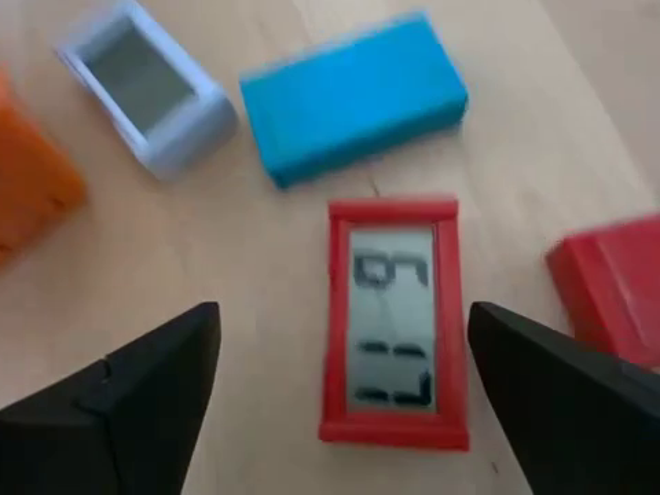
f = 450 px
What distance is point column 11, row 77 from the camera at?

Looks like 17 centimetres.

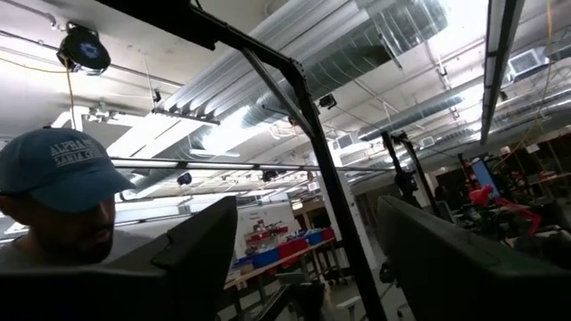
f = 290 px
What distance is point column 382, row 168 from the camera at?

Looks like 535 centimetres.

